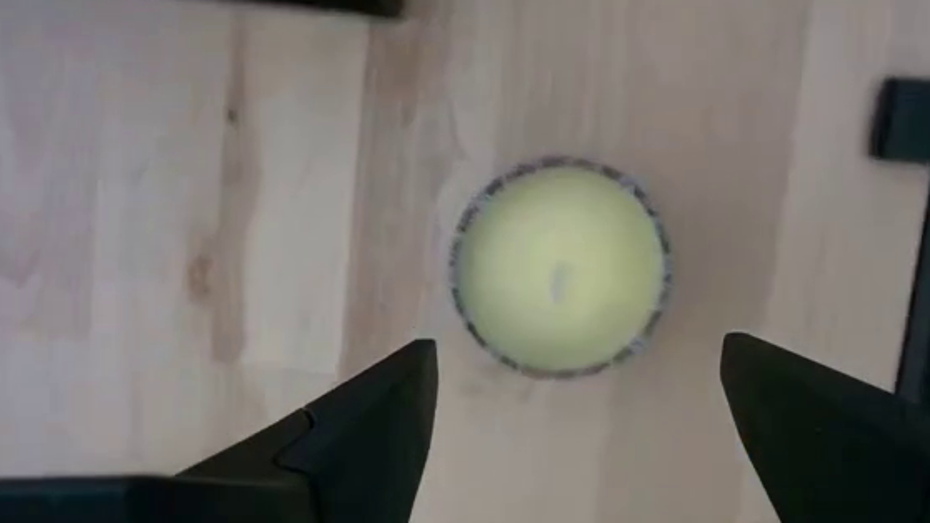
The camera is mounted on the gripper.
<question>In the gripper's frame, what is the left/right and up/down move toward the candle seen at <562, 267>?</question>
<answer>left: 0.000 m; up: 0.004 m</answer>
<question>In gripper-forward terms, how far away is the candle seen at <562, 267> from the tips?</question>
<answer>0.040 m</answer>
